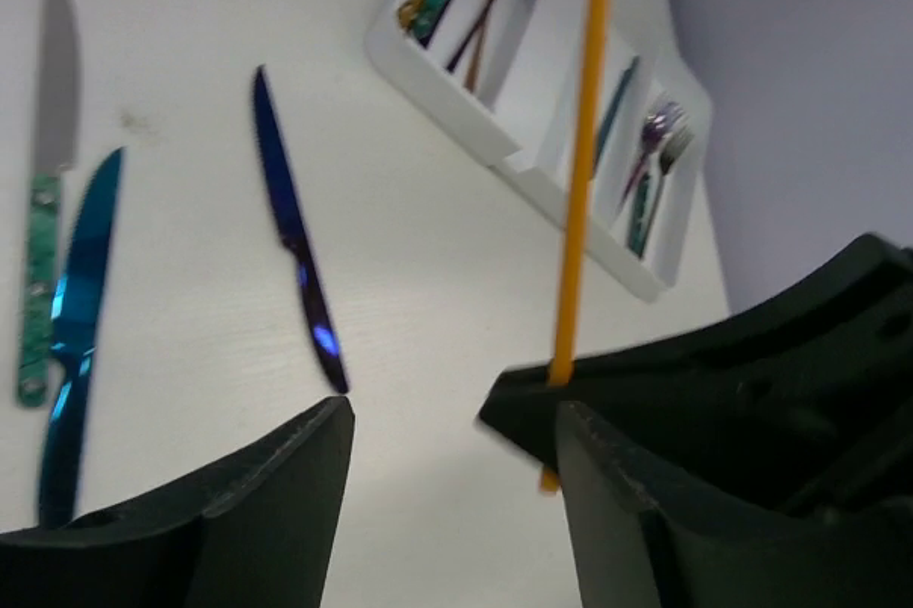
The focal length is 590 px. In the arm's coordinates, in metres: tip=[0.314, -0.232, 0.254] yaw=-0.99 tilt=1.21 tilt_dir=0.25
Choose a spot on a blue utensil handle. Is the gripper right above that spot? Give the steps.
Blue utensil handle: at (65, 428)
Spot straight below the gripper: (193, 438)
Gap right in the picture ≈ -0.059 m
Gap up in the picture ≈ 0.003 m
Picture right, in the arm's axes = (cos(yaw), sin(yaw)) = (cos(-0.99), sin(-0.99)) = (0.549, -0.836)
Picture up, in the arm's axes = (-sin(yaw), cos(yaw)) = (0.836, 0.549)
Move = gap right · picture right + gap up · picture up = -0.059 · (0.549, -0.836) + 0.003 · (0.836, 0.549) = (-0.030, 0.051) m
Goal = tip + move = (0.314, -0.232) + (-0.030, 0.051) = (0.284, -0.181) m
Length of the move = √((-0.030)² + 0.051²) = 0.059 m
Lined up (within 0.02 m)? 0.059 ≥ 0.02, so no
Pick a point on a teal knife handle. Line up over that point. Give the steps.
Teal knife handle: at (46, 186)
Spot straight below the gripper: (193, 438)
Gap right in the picture ≈ -0.082 m
Gap up in the picture ≈ 0.120 m
Picture right, in the arm's axes = (cos(yaw), sin(yaw)) = (cos(-0.99), sin(-0.99)) = (0.549, -0.836)
Picture up, in the arm's axes = (-sin(yaw), cos(yaw)) = (0.836, 0.549)
Move = gap right · picture right + gap up · picture up = -0.082 · (0.549, -0.836) + 0.120 · (0.836, 0.549) = (0.055, 0.134) m
Goal = tip + move = (0.314, -0.232) + (0.055, 0.134) = (0.369, -0.098) m
Length of the move = √(0.055² + 0.134²) = 0.145 m
Lined up before moving (within 0.02 m)? 0.145 ≥ 0.02, so no
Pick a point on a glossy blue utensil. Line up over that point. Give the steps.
Glossy blue utensil: at (79, 295)
Spot straight below the gripper: (193, 438)
Gap right in the picture ≈ -0.061 m
Gap up in the picture ≈ 0.069 m
Picture right, in the arm's axes = (cos(yaw), sin(yaw)) = (cos(-0.99), sin(-0.99)) = (0.549, -0.836)
Picture up, in the arm's axes = (-sin(yaw), cos(yaw)) = (0.836, 0.549)
Move = gap right · picture right + gap up · picture up = -0.061 · (0.549, -0.836) + 0.069 · (0.836, 0.549) = (0.024, 0.089) m
Goal = tip + move = (0.314, -0.232) + (0.024, 0.089) = (0.338, -0.143) m
Length of the move = √(0.024² + 0.089²) = 0.092 m
Lined up before moving (within 0.02 m)? 0.092 ≥ 0.02, so no
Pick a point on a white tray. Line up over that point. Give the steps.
White tray: at (525, 96)
Spot straight below the gripper: (193, 438)
Gap right in the picture ≈ 0.240 m
Gap up in the picture ≈ 0.304 m
Picture right, in the arm's axes = (cos(yaw), sin(yaw)) = (cos(-0.99), sin(-0.99)) = (0.549, -0.836)
Picture up, in the arm's axes = (-sin(yaw), cos(yaw)) = (0.836, 0.549)
Move = gap right · picture right + gap up · picture up = 0.240 · (0.549, -0.836) + 0.304 · (0.836, 0.549) = (0.386, -0.034) m
Goal = tip + move = (0.314, -0.232) + (0.386, -0.034) = (0.700, -0.266) m
Length of the move = √(0.386² + (-0.034)²) = 0.387 m
Lined up before moving (within 0.02 m)? 0.387 ≥ 0.02, so no
